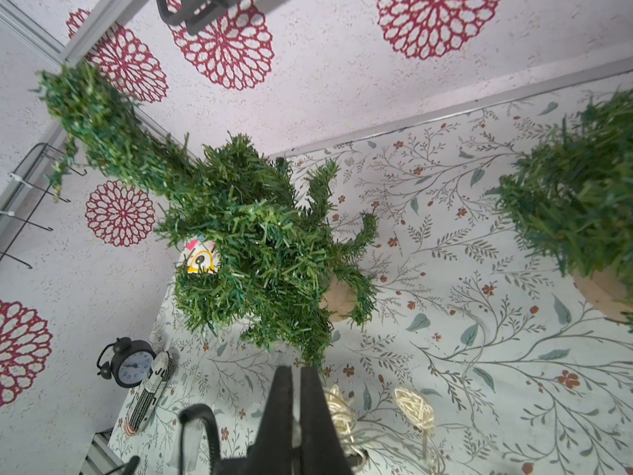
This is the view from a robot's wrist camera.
Depth check: is point column 260, row 116 in front of point column 432, row 371 from the camera's point of view? (Y/N) N
Is point column 260, row 291 set back farther from the camera than point column 395, row 412? (Y/N) N
Point column 173, row 403 closer than point column 197, row 227? (Y/N) N
Point column 395, row 412 from point column 173, row 403, distance in cm? Leave out the unit. 46.2
Camera distance of point column 589, row 143 in cm? Leave out the unit. 20.0
What's the distance between point column 432, row 371 and point column 589, row 143 in cm? Leave out the unit. 27.9
